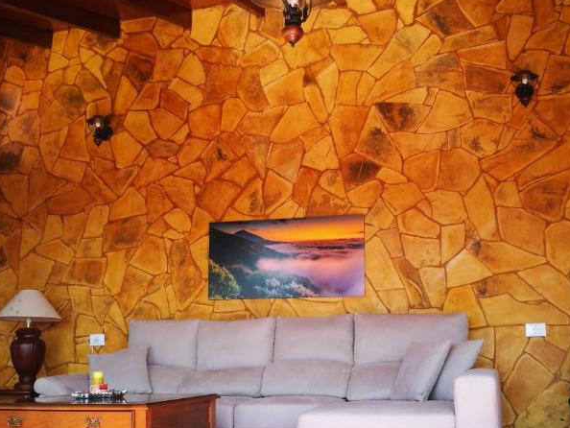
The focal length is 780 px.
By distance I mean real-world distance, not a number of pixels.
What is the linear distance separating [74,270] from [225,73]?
6.73ft

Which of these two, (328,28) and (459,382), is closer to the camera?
(459,382)

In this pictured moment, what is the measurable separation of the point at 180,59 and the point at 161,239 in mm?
1525

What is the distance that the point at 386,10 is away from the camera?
6073mm

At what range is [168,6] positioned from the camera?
21.2ft

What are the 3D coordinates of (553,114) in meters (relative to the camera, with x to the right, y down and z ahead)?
(1.90, -0.70, 5.57)

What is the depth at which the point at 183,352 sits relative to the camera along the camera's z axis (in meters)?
5.56

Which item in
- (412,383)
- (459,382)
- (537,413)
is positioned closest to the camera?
(459,382)

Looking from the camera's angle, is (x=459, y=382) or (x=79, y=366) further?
(x=79, y=366)

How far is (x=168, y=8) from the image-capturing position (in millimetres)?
6454

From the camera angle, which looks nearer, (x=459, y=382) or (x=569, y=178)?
(x=459, y=382)

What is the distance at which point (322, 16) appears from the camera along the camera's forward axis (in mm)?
6243

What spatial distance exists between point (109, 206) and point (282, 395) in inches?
94.7

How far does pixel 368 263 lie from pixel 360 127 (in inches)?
41.1

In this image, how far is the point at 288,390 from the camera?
5054 mm

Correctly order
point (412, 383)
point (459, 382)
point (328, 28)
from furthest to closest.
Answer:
1. point (328, 28)
2. point (412, 383)
3. point (459, 382)

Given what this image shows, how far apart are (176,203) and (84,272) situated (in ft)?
3.16

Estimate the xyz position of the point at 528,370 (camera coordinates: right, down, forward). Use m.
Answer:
(1.66, 1.07, 5.29)

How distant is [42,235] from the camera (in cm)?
665

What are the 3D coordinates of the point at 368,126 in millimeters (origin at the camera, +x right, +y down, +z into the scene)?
(634, -660, 5945)

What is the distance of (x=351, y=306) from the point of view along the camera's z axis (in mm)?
5736

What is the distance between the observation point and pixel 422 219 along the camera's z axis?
570cm

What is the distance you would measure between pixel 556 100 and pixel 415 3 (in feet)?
4.26
